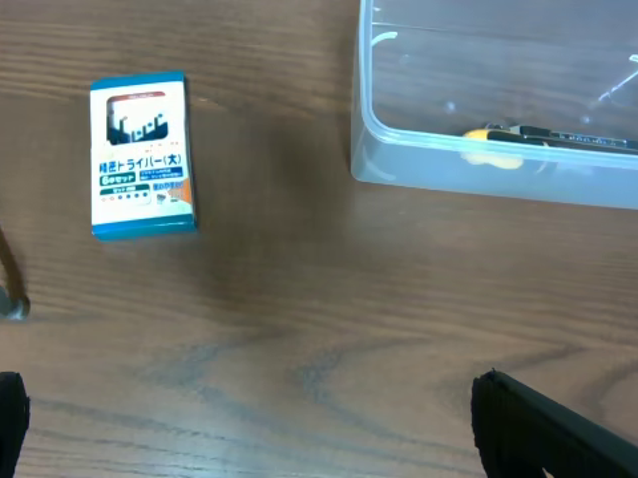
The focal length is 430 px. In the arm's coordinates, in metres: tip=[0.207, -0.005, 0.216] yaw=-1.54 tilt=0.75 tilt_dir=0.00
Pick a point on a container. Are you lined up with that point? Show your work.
Container: pixel (560, 65)
Where the gripper would land if lowered straight down: (254, 375)
Error right in the picture ~ 0.274 m
Error up in the picture ~ 0.270 m
Picture right, in the arm's axes = (cos(yaw), sin(yaw)) = (cos(-1.54), sin(-1.54)) = (0.031, -1.000)
Picture up, in the arm's axes = (-sin(yaw), cos(yaw)) = (1.000, 0.031)
Move = error right * picture right + error up * picture up = 0.274 * (0.031, -1.000) + 0.270 * (1.000, 0.031) = (0.278, -0.266) m
Goal = tip + move = (0.207, -0.005) + (0.278, -0.266) = (0.485, -0.271) m
Distance to move = sqrt(0.278**2 + (-0.266)**2) = 0.385 m
Lined up (within 0.02 m)? 0.385 >= 0.02, so no
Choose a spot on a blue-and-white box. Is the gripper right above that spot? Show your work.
Blue-and-white box: pixel (144, 206)
Where the gripper would land if lowered straight down: (254, 375)
Error right in the picture ~ -0.084 m
Error up in the picture ~ 0.122 m
Picture right, in the arm's axes = (cos(yaw), sin(yaw)) = (cos(-1.54), sin(-1.54)) = (0.031, -1.000)
Picture up, in the arm's axes = (-sin(yaw), cos(yaw)) = (1.000, 0.031)
Move = error right * picture right + error up * picture up = -0.084 * (0.031, -1.000) + 0.122 * (1.000, 0.031) = (0.119, 0.088) m
Goal = tip + move = (0.207, -0.005) + (0.119, 0.088) = (0.326, 0.083) m
Distance to move = sqrt(0.119**2 + 0.088**2) = 0.148 m
Lined up (within 0.02 m)? 0.148 >= 0.02, so no
